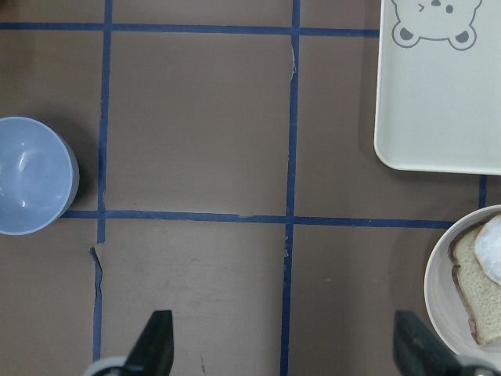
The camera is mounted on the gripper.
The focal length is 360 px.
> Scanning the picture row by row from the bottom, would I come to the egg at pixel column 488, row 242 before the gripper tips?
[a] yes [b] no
[b] no
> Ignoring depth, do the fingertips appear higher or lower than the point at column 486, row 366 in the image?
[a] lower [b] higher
[b] higher
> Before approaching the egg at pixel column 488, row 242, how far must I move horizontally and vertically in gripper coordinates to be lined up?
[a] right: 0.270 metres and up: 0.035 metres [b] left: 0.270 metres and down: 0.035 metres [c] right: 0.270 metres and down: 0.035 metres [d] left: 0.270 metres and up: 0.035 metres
[c] right: 0.270 metres and down: 0.035 metres
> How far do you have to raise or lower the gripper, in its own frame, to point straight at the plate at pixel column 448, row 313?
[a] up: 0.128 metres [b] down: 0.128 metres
[b] down: 0.128 metres
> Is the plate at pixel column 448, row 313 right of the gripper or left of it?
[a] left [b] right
[b] right
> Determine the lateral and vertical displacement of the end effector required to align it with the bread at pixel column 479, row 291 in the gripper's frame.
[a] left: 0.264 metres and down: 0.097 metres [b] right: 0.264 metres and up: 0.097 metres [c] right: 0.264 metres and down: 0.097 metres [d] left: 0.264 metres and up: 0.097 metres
[c] right: 0.264 metres and down: 0.097 metres
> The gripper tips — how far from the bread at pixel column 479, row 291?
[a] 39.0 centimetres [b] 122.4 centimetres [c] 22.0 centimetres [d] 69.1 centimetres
[a] 39.0 centimetres
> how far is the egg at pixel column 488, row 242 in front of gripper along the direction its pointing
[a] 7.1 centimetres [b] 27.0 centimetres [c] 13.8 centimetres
[b] 27.0 centimetres
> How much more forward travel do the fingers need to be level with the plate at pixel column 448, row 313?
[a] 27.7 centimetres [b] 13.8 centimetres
[a] 27.7 centimetres
